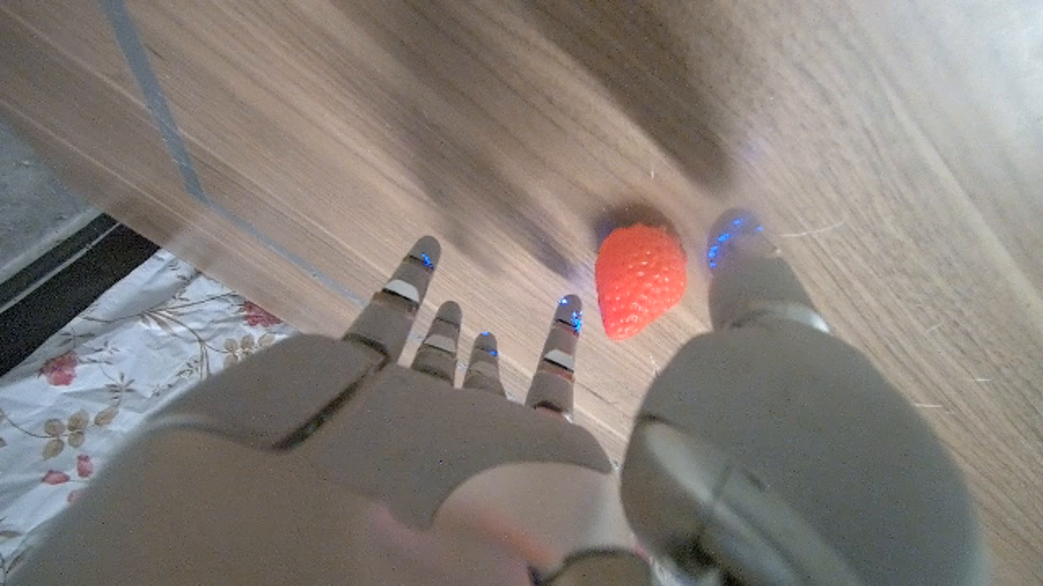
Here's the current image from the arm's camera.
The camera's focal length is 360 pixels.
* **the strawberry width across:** 0.036 m
